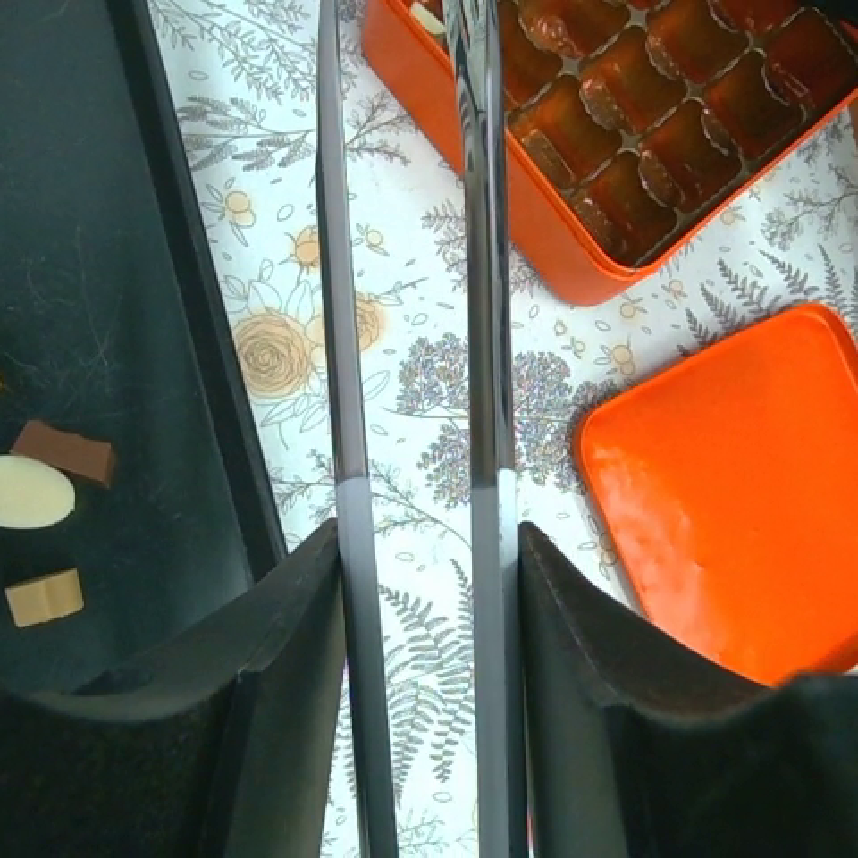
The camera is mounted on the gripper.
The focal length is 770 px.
Q: If the robot turned its wrist camera as little as possible so that the orange lid just slipped out of view, would it turn right or left?
A: Left.
Q: To nudge the orange lid with the gripper, which way should the gripper head, right or left, from the camera's view?
A: Right.
